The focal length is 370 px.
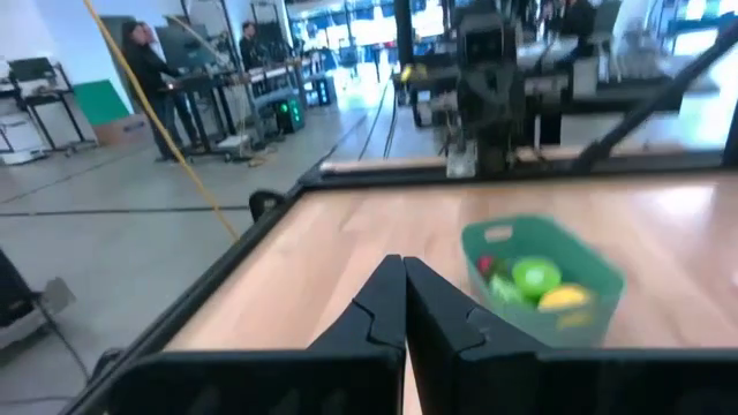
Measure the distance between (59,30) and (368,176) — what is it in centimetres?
574.6

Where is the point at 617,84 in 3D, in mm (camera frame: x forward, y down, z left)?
(845, -290, -561)

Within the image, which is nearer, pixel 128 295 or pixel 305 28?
pixel 128 295

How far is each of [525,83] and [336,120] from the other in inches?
188.02

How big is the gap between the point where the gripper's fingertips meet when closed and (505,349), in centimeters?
5.3

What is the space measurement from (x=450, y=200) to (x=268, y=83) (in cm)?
437.5

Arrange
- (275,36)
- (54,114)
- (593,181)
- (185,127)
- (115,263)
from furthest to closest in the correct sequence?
(54,114), (275,36), (185,127), (115,263), (593,181)

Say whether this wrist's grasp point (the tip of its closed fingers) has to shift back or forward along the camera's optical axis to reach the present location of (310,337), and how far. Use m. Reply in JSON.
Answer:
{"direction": "forward", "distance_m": 0.270}

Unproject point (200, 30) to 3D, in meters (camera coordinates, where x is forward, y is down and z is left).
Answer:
(3.874, -1.893, 1.796)

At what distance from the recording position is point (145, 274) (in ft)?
6.985

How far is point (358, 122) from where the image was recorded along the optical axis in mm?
4697

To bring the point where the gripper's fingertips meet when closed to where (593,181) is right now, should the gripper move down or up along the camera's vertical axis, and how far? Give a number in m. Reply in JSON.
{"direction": "up", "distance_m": 0.068}

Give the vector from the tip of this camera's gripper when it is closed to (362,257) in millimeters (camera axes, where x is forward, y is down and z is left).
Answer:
(391, 42, 22)

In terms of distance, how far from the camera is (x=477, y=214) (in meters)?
0.561

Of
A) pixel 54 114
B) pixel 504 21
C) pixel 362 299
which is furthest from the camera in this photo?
pixel 54 114

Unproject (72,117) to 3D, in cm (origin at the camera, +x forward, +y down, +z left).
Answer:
(475.9, -121.8, 386.1)

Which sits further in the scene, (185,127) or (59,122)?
(59,122)

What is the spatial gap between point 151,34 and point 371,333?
448.8 cm

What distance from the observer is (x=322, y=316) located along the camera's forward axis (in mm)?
405

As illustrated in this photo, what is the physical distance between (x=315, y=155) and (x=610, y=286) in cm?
365.8

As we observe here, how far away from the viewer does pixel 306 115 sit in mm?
5326

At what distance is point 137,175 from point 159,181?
51.3 centimetres

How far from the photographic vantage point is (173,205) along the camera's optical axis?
3.096m

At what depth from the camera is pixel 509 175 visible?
64.4 centimetres

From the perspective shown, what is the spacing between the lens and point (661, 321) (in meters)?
0.331

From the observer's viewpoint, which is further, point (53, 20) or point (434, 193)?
point (53, 20)

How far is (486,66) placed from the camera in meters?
0.428
